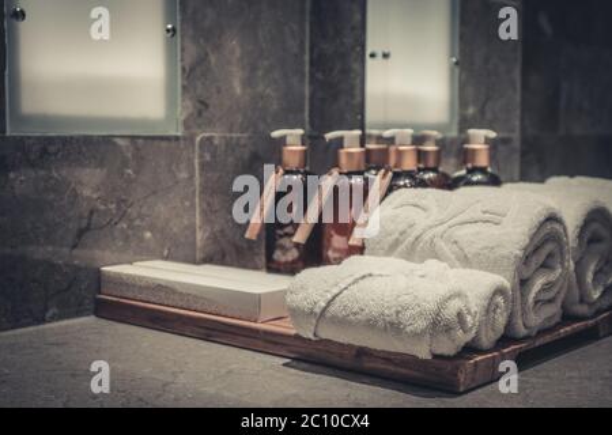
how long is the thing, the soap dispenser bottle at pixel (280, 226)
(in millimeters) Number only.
187
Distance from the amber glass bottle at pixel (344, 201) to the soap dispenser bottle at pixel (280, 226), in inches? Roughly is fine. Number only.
4
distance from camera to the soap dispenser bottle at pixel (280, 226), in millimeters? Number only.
1834
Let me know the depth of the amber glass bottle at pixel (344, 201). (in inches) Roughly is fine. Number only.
70
